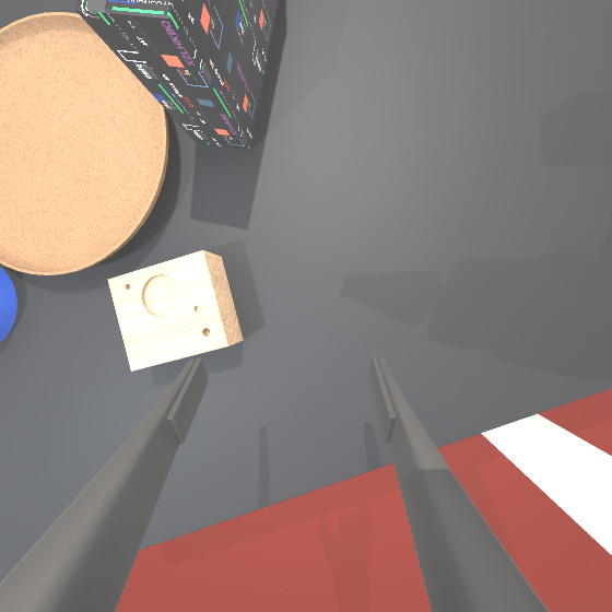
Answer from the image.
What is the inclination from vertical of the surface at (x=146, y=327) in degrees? 90°.
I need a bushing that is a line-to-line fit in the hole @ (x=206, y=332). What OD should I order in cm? 0.6 cm.
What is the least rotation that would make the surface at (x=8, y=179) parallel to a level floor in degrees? 0°.
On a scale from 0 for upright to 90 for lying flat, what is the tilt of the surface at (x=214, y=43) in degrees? 0°.
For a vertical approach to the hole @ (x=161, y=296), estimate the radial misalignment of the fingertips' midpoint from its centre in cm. 11.4 cm.
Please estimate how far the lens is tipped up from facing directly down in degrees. 7°.
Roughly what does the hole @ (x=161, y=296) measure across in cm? 3.3 cm.
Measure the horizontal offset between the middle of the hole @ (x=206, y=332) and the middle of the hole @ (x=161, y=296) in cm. 4.4 cm.
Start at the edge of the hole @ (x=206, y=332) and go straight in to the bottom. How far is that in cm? 0.6 cm.
